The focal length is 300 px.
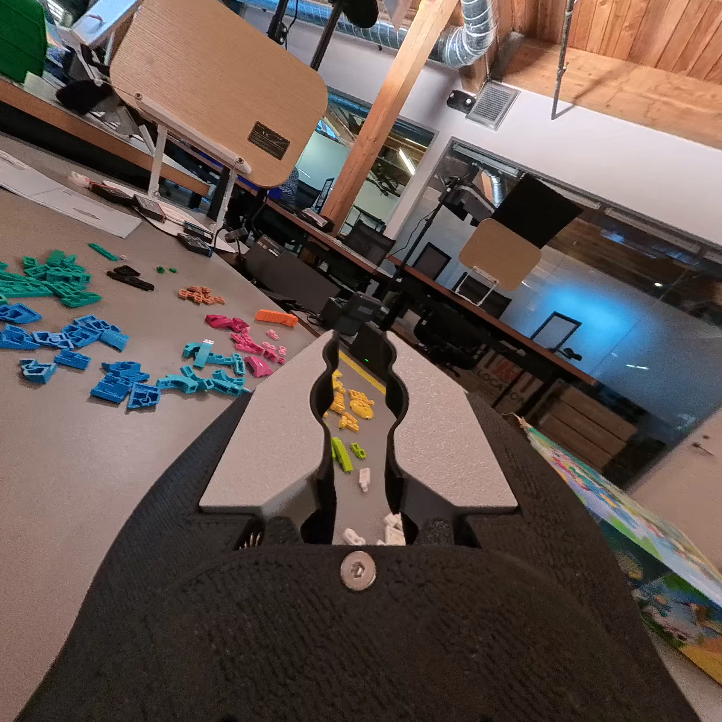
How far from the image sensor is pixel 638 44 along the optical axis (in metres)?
2.619

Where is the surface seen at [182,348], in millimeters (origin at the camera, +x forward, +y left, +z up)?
(275, 162, 11)

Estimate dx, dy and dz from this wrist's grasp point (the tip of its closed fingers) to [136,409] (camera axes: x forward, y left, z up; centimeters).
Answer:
(4.1, 14.4, -4.5)

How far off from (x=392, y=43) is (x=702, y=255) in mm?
3624

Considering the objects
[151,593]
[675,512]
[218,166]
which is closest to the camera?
[151,593]

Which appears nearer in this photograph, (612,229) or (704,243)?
(704,243)

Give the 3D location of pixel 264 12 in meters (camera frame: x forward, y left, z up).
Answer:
(4.680, 1.485, 5.377)

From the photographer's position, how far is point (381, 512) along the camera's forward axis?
23.3 centimetres

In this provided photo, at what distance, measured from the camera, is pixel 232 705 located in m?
0.038

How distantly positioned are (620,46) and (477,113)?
1243mm

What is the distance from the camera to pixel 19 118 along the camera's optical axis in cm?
54.8

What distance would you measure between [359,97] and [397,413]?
5276mm

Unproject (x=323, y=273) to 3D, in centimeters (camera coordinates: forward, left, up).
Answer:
(259.4, 32.4, 74.9)

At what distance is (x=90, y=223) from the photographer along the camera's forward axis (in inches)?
15.48

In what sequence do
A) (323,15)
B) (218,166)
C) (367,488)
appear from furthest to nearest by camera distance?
(323,15)
(218,166)
(367,488)

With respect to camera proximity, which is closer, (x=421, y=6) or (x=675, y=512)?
(x=421, y=6)

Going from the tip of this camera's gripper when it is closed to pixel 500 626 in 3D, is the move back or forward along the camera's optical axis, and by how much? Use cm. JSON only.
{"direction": "back", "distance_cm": 10.9}

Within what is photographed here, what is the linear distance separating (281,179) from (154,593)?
669 mm

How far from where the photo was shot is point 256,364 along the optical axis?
0.301 metres

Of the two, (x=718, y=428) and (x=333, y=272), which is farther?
(x=718, y=428)

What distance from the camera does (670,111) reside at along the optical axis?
2.696 m

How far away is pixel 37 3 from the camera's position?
0.517 m

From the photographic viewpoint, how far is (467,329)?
5.426 feet

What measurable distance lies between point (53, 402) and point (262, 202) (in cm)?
223.3

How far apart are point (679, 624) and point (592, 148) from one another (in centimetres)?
413.2

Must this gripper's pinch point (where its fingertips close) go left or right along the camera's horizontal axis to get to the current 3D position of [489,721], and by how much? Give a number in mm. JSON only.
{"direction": "right", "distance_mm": 16}

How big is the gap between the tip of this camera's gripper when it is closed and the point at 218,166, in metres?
2.956
